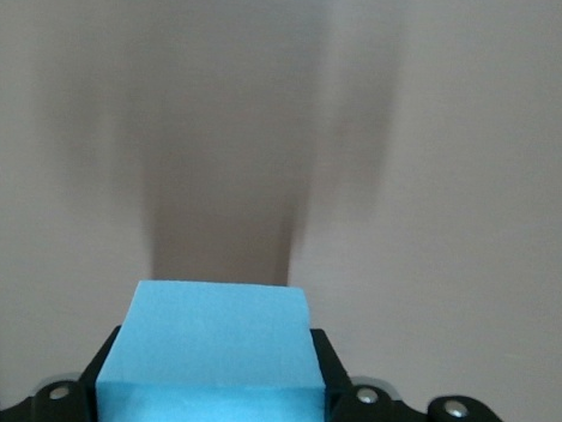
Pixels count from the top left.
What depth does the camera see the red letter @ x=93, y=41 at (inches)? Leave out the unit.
Not in this picture
Which of these two is further from the camera: the spot at pixel x=514, y=1, the blue block @ x=209, y=361?
spot at pixel x=514, y=1
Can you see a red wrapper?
No
Tell me if the spot at pixel x=491, y=44 is nearer to the camera than 10 inches.
Yes
